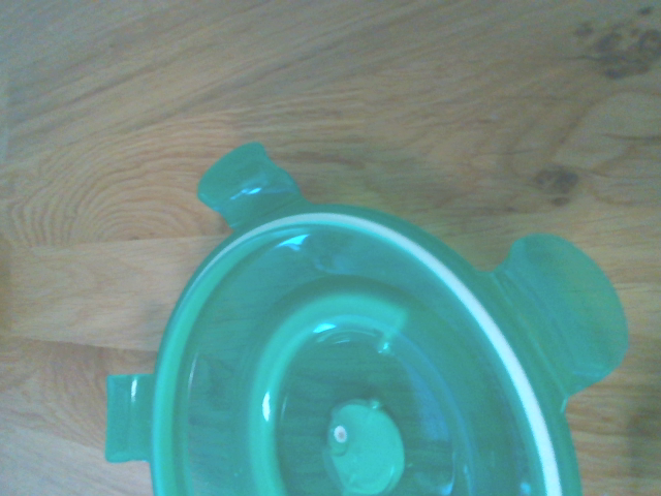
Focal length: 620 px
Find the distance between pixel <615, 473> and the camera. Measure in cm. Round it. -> Roughly 16 cm.
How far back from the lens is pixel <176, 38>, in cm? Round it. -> Roughly 27 cm.
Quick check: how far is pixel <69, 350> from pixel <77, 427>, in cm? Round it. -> Roughly 4 cm.
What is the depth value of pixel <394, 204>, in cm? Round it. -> Roughly 20 cm.
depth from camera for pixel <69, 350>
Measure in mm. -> Roughly 315 mm.
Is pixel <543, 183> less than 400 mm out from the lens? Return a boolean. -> True
